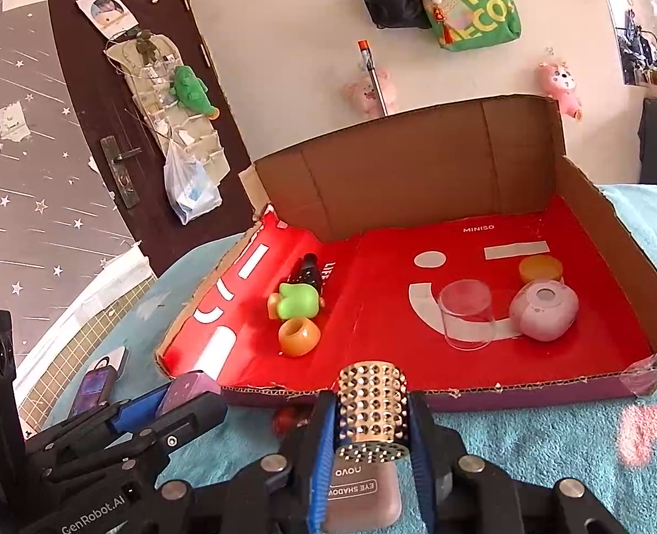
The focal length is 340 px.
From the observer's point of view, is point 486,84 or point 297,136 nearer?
point 486,84

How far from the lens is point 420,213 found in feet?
1.251

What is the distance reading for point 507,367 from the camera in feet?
0.610

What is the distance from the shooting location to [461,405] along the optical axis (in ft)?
0.531

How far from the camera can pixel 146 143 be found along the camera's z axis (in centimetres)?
101.0

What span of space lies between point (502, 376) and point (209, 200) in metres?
1.154

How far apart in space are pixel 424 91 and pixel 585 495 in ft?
4.583

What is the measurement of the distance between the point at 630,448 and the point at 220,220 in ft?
4.615

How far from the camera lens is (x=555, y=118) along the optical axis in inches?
9.87

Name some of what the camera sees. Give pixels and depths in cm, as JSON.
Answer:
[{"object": "studded gold cylinder", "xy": [372, 408], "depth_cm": 10.0}]

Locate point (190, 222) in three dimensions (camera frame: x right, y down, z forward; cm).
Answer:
(-51.8, -17.7, 118.8)

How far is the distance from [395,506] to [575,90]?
1.477m

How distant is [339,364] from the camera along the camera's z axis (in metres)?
0.245

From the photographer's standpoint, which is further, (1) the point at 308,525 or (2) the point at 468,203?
(2) the point at 468,203

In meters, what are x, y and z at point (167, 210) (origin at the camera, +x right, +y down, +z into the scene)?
(-0.575, -0.214, 1.093)

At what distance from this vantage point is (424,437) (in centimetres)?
8.3

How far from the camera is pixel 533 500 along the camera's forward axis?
2.13 inches
